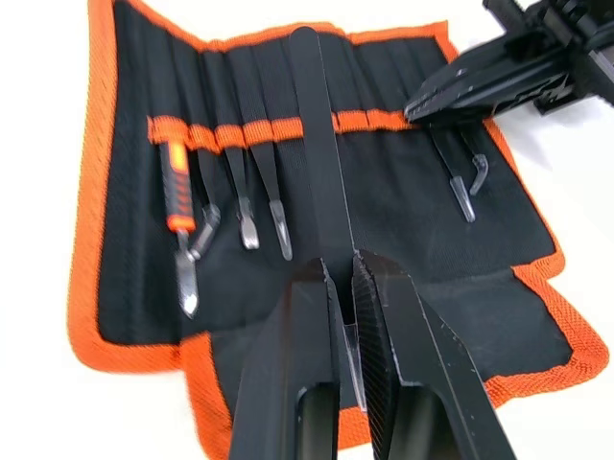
Need depth of the orange strip located at (289, 126) from the camera.

approximately 7.3 inches

What's the as-the-crow-flies distance from the spot at (30, 153) to the orange strip located at (289, 126)?

approximately 4.6 inches

Estimate depth: the spot at (275, 59).

approximately 7.9 inches

Camera-to-spot at (523, 399) range?

approximately 5.9 inches

Depth of the spot at (231, 275) from the viewer?

approximately 6.0 inches

Report the depth value at the spot at (457, 343).

approximately 2.5 inches

How far away does the spot at (94, 154) sit from the point where this was shot?

approximately 6.1 inches

Tell me how far into the scene the spot at (30, 153) sits, measured from the camera.

approximately 6.6 inches

